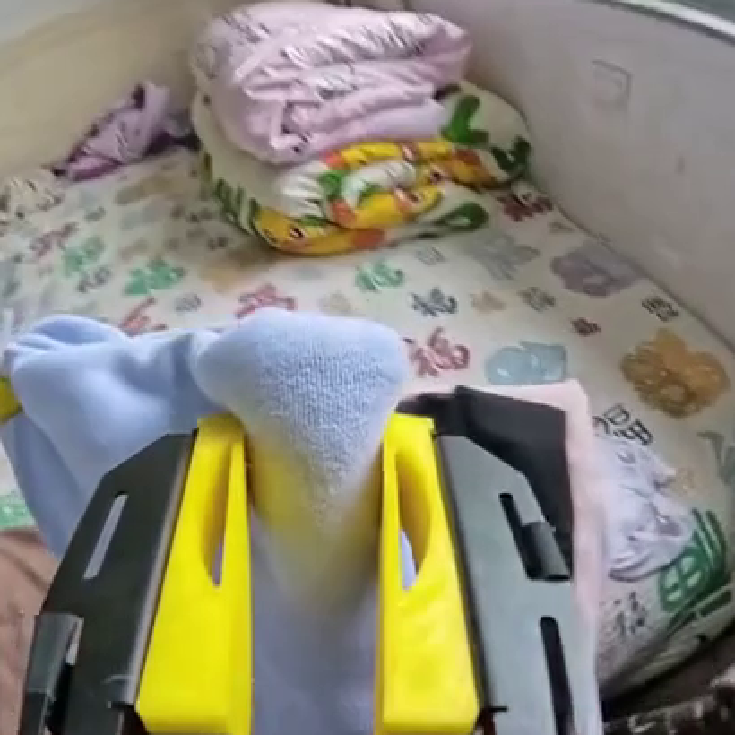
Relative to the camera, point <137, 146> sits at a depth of 238.2cm.
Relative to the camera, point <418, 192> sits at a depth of 149.3cm.
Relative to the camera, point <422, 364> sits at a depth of 122.4cm.
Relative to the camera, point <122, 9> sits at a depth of 228.1cm.
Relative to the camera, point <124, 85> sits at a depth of 247.9cm.
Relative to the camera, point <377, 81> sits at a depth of 136.9cm.
